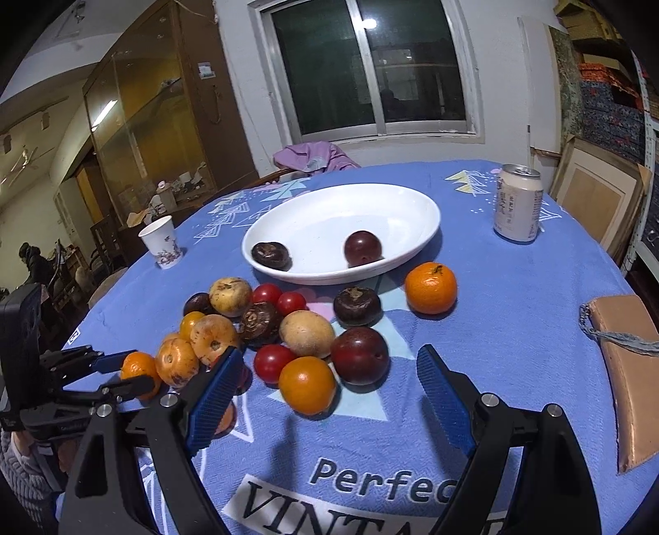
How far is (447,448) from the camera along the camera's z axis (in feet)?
0.38

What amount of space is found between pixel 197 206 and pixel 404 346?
1211 millimetres

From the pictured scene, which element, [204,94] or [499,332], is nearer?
[499,332]

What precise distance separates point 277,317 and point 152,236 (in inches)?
12.75

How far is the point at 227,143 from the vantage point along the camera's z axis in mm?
1193

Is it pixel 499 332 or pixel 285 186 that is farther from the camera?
pixel 285 186

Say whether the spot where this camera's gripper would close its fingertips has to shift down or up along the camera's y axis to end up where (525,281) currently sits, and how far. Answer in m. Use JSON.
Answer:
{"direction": "up", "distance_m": 0.035}

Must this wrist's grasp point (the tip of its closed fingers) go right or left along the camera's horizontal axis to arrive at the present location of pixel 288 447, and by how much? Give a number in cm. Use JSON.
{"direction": "left", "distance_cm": 2.9}

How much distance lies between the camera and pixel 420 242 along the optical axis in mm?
233

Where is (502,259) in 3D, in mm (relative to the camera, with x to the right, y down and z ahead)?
(194, -23, 239)

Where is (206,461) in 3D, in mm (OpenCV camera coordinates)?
(-90, 130, 131)

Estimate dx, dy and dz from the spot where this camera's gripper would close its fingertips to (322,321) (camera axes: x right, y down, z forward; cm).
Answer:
(-0.8, -0.6, 6.0)

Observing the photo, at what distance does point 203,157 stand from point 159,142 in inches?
19.02

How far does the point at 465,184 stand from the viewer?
0.41m

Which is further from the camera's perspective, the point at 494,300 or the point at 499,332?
the point at 494,300

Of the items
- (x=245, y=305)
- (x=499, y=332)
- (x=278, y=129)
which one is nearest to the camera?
(x=499, y=332)

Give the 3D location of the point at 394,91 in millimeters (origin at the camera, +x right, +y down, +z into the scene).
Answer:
(356, -1058, 1100)

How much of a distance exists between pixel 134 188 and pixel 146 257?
5.015 feet

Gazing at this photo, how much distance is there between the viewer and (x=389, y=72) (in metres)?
1.03

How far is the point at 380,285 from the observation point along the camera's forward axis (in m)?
0.25

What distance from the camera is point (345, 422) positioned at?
0.15m

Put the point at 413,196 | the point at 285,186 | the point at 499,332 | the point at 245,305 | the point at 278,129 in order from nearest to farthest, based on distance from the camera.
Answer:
the point at 499,332 < the point at 245,305 < the point at 413,196 < the point at 285,186 < the point at 278,129

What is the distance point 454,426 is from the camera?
0.230ft

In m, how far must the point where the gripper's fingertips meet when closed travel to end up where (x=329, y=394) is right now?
0.04

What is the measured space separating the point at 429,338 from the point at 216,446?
0.18 meters

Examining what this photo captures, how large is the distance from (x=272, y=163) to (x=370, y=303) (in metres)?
1.50

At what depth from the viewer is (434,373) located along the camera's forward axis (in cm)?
9.4
